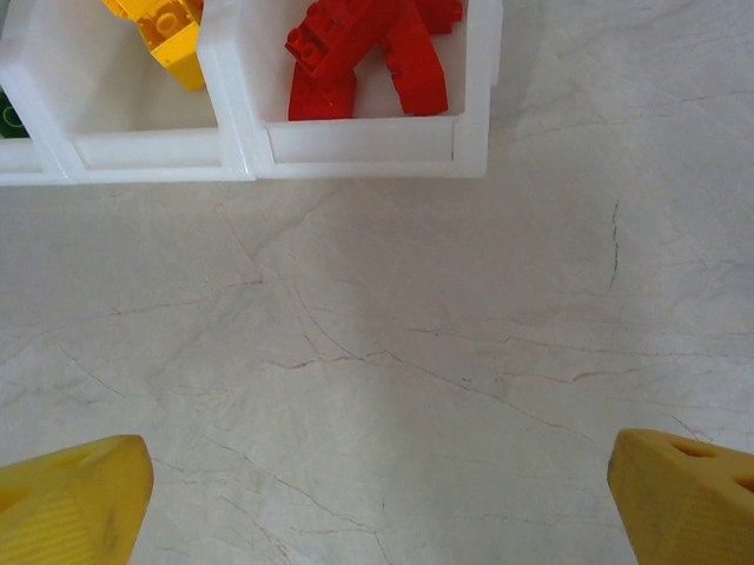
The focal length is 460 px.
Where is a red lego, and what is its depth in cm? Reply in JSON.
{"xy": [318, 99], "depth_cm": 25.1}
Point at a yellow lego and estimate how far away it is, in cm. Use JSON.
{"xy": [169, 24], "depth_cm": 27.0}
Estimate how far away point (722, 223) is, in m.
0.212
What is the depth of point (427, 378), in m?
0.230
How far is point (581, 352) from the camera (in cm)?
21.5
